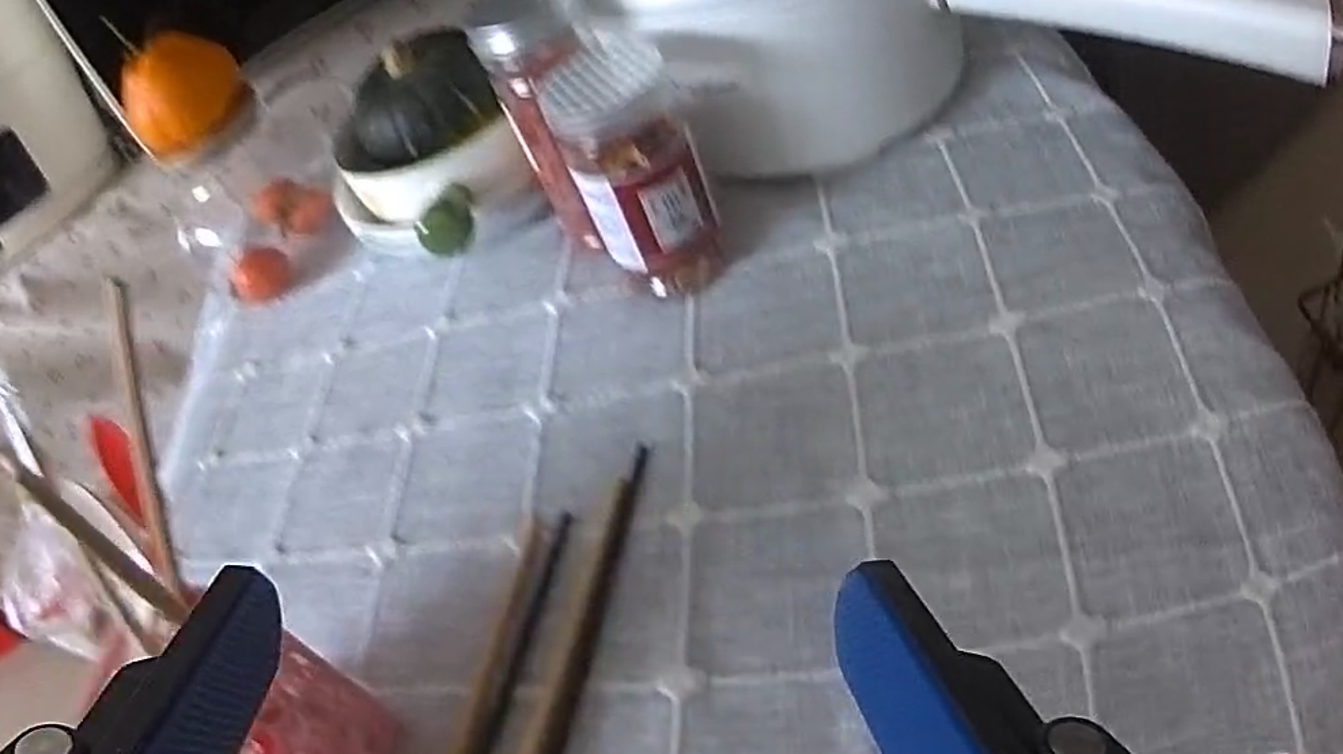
Question: Is the red-labelled jar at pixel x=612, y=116 too wide to fit in the gripper, which opens to 10 centimetres? True or false?
Answer: false

Question: If the robot picked up the squash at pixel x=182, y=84, would it need to carry it left or right to reach the red-labelled jar?
Answer: right

